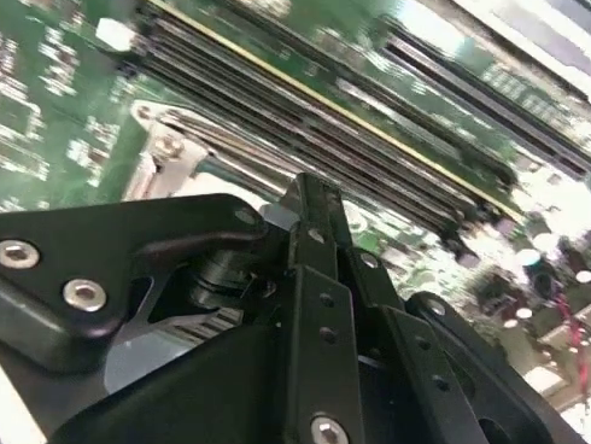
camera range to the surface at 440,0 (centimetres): 9
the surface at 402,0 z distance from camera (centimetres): 15
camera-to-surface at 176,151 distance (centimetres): 18
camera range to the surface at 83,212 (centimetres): 8
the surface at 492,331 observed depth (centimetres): 24
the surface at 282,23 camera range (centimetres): 16
